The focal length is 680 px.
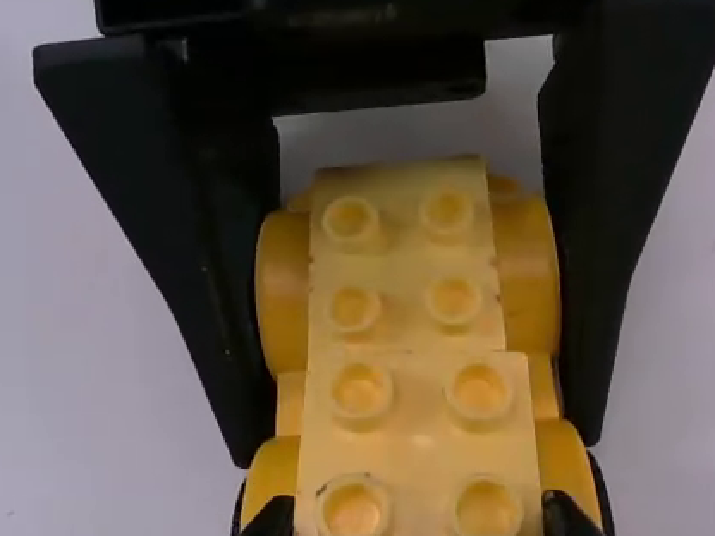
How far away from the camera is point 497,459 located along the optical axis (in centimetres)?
9.2

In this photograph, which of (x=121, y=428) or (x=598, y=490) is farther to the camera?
(x=121, y=428)

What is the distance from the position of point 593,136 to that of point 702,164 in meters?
0.08

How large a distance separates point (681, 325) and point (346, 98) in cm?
8.7

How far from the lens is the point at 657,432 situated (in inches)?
5.17

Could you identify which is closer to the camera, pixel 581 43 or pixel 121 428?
pixel 581 43

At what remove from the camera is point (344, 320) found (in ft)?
0.36

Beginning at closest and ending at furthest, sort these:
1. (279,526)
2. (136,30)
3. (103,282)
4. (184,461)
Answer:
1. (279,526)
2. (136,30)
3. (184,461)
4. (103,282)

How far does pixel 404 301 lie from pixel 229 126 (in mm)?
45

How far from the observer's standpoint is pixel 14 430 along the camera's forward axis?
0.15 meters

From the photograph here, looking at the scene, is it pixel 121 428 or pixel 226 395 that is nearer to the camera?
pixel 226 395

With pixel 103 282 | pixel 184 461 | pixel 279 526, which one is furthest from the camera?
pixel 103 282

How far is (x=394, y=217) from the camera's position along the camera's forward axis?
11.6 centimetres

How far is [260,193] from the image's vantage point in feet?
0.44

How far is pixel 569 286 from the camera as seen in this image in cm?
10.8

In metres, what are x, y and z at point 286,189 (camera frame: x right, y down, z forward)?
(-0.018, -0.020, 0.172)

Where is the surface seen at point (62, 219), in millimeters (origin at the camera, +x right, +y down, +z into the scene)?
(-74, -12, 176)

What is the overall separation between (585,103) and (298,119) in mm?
99

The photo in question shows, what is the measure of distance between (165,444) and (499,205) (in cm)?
8.5

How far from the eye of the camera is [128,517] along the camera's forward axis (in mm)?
138

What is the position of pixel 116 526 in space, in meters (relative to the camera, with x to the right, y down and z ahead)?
(-0.048, 0.052, 0.137)

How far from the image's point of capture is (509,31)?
0.358ft
